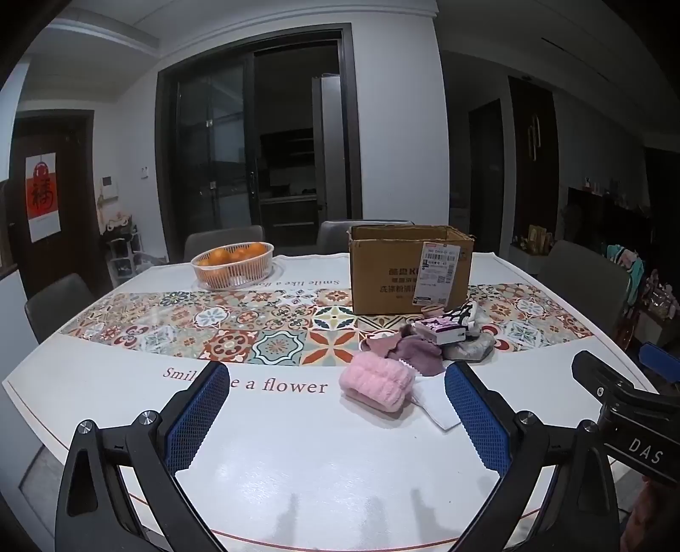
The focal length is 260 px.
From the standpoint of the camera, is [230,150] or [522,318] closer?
[522,318]

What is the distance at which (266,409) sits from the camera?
0.299m

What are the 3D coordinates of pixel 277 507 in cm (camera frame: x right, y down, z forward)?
(-5.7, 20.7, 17.8)

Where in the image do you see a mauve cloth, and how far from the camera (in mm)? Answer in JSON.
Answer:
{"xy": [410, 346], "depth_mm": 364}

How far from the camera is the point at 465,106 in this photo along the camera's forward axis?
2.806 metres

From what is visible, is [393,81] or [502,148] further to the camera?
[502,148]

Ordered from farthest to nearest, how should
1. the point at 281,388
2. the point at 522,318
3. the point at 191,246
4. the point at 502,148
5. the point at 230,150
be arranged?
the point at 502,148 → the point at 230,150 → the point at 191,246 → the point at 522,318 → the point at 281,388

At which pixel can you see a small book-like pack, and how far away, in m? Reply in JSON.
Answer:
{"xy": [440, 330], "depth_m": 0.346}

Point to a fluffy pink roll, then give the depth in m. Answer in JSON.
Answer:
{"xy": [376, 387], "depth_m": 0.273}

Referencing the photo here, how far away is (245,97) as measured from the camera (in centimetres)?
142.0

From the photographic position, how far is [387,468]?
0.217 meters

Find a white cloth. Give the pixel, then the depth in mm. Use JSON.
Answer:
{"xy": [437, 403], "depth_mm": 282}

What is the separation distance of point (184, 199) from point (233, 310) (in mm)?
1745

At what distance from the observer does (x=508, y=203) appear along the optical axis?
2342 mm

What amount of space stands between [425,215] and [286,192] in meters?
2.674

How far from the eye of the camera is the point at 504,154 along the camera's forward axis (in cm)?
224.3

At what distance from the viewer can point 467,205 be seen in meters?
3.438

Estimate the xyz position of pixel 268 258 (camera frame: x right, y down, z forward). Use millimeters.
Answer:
(-196, -86, 726)

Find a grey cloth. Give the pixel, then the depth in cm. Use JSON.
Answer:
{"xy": [469, 347], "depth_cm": 35.3}

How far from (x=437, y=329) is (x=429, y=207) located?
1.462 meters

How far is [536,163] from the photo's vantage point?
194.7cm

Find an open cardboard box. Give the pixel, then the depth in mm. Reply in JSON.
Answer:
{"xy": [410, 267], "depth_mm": 460}

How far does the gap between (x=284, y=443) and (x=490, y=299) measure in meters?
0.524
